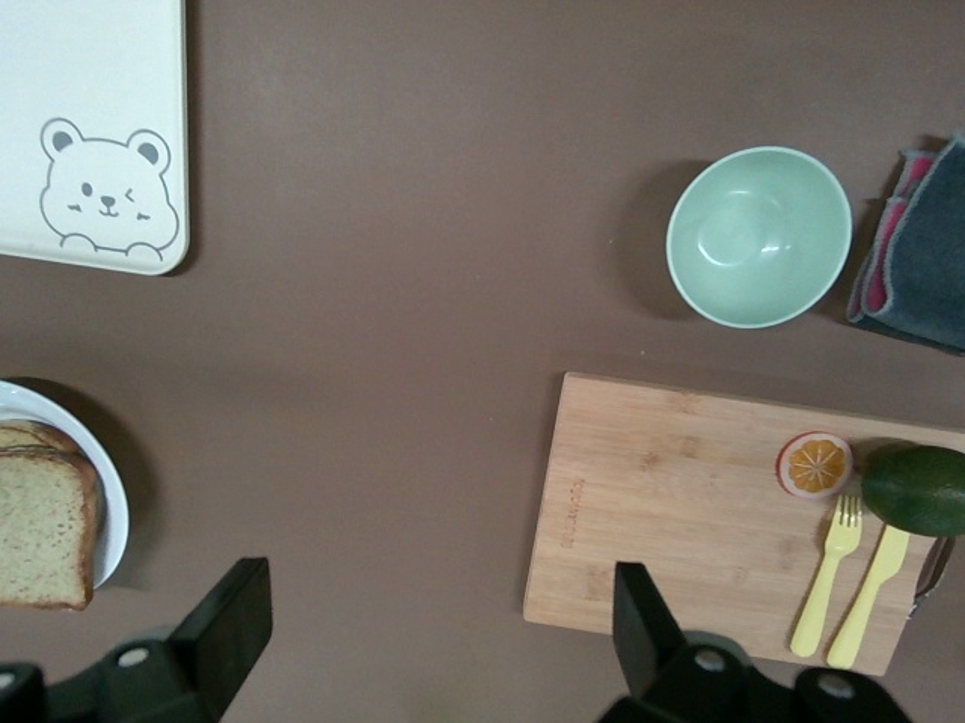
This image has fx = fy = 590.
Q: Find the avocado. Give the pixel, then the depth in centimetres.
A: (915, 490), 41.1cm
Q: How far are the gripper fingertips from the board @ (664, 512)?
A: 37.1cm
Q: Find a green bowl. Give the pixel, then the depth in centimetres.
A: (759, 237), 42.6cm
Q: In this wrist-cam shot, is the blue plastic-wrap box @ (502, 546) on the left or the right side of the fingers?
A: not found
